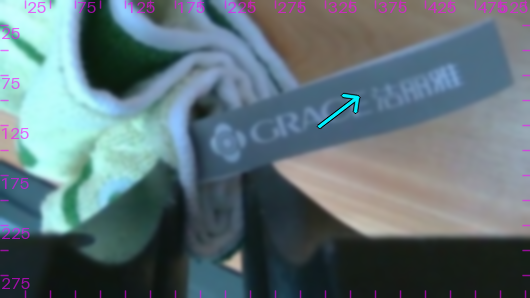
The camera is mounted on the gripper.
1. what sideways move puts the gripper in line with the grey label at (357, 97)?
Right: 2.6 cm.
